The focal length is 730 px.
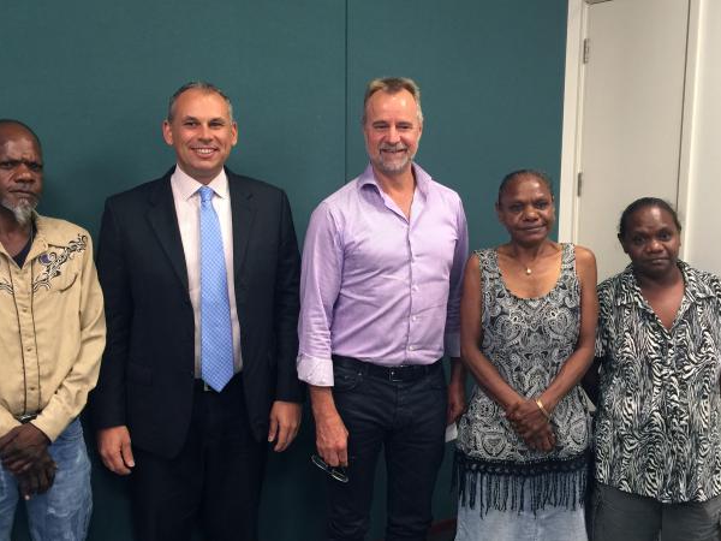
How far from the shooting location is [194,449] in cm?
210

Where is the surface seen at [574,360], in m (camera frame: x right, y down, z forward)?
(0.59, 0.25, 2.02)

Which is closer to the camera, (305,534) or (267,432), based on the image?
(267,432)

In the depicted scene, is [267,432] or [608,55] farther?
[608,55]

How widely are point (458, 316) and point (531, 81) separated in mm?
1316

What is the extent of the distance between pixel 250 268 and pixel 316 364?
329 mm

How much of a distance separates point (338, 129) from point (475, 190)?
2.23ft

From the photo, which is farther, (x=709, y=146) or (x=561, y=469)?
(x=709, y=146)

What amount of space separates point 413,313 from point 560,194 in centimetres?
148

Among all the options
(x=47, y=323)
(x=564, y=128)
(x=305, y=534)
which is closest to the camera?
(x=47, y=323)

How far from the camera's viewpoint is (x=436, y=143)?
2883 mm

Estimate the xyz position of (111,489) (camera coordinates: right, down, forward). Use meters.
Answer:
(-0.79, 0.69, 2.32)

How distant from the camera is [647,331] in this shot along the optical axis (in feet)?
6.59

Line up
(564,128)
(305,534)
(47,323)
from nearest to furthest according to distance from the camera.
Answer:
(47,323) → (305,534) → (564,128)

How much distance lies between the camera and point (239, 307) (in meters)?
2.06

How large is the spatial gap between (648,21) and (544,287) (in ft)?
5.23

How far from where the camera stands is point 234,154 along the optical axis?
8.01ft

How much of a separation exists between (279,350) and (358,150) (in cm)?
88

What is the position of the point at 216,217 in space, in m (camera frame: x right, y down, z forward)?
(-0.41, -0.15, 2.08)

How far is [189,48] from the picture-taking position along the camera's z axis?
7.62 ft

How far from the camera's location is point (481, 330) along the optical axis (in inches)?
81.6

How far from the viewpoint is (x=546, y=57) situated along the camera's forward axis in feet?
10.2

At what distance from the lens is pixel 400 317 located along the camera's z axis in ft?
6.87
